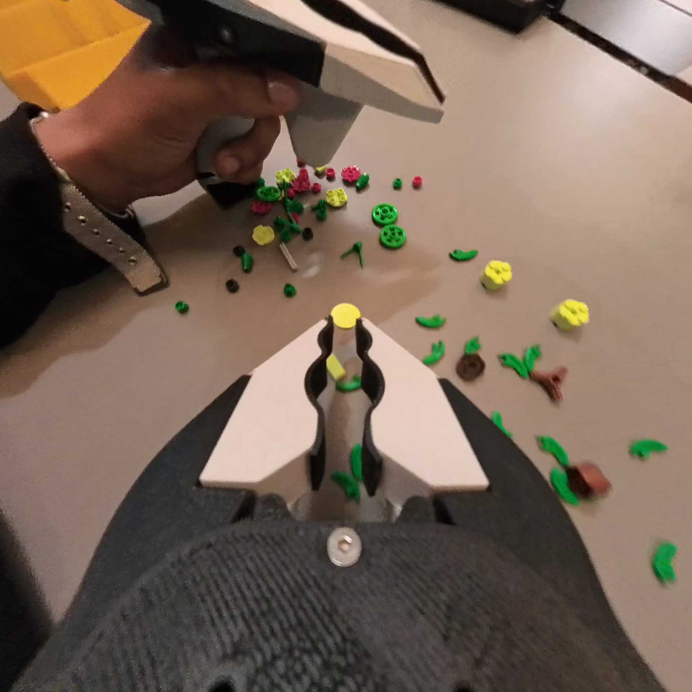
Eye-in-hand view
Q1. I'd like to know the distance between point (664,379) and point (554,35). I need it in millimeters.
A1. 342

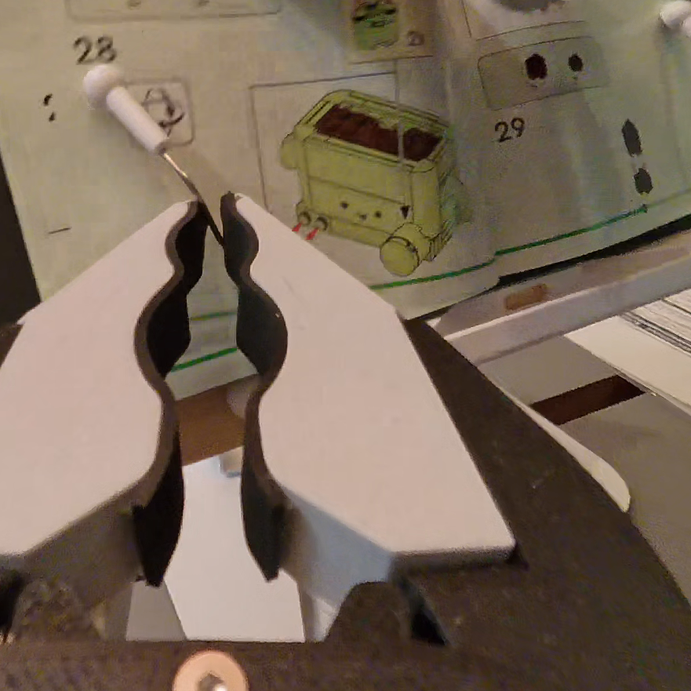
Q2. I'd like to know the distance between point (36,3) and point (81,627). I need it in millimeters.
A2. 133

